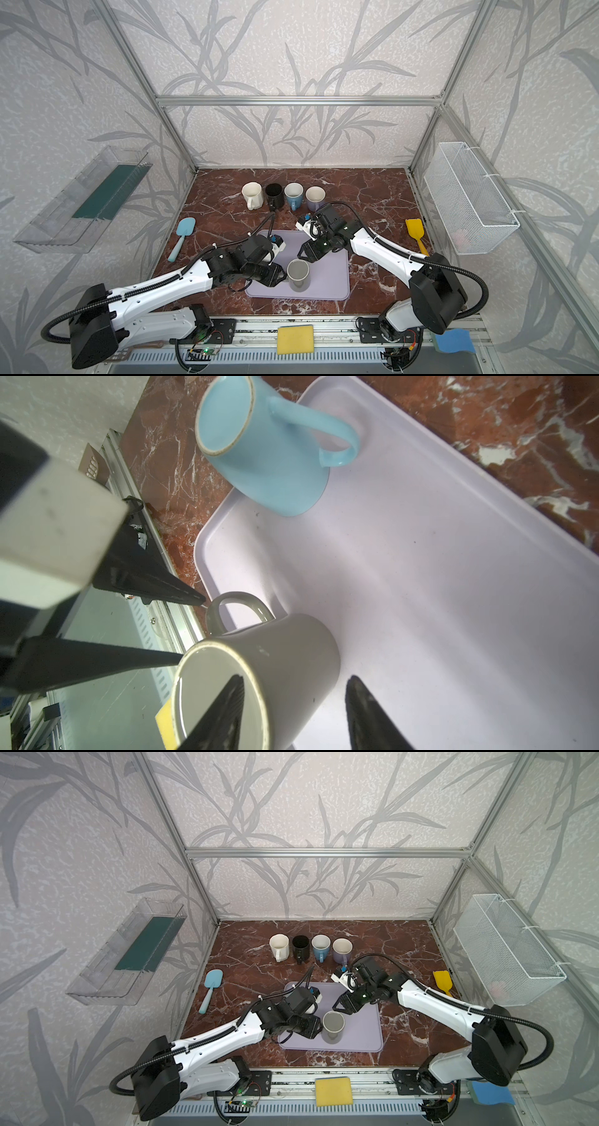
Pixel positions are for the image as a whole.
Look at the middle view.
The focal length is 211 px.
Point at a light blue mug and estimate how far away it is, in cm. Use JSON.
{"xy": [265, 450], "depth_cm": 14.9}
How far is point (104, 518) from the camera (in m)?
0.064
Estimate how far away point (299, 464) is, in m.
0.175
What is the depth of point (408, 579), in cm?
17.5
